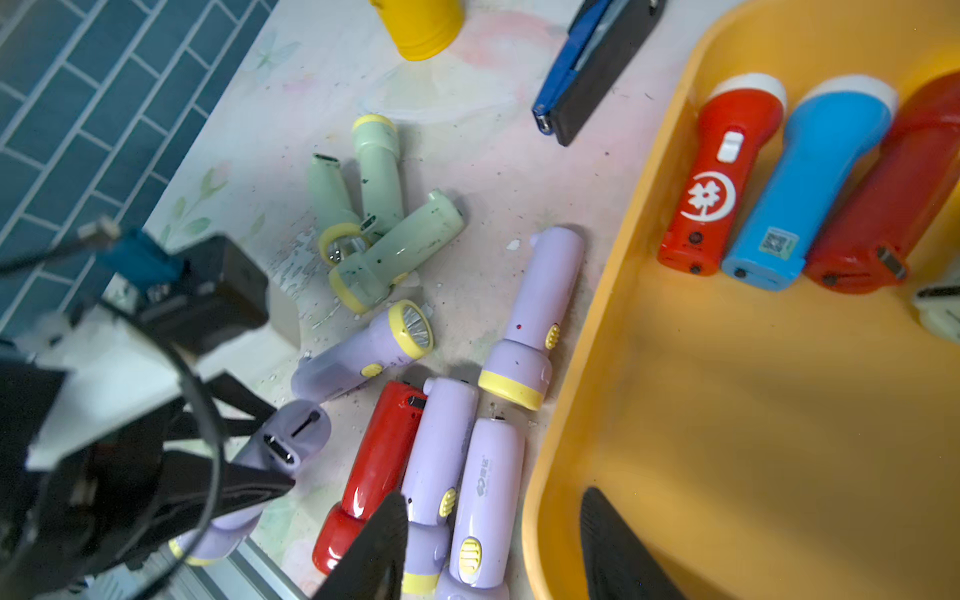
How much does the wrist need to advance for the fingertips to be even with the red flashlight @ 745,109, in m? 0.185 meters
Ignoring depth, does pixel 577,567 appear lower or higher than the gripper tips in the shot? lower
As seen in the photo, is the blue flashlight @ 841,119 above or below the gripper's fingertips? above
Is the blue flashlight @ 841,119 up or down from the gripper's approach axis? up
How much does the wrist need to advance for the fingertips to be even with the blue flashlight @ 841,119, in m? 0.161 meters
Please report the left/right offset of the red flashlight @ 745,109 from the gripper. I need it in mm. right: 164 millimeters
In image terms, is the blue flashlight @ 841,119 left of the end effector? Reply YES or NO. NO
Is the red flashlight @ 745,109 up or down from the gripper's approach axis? up
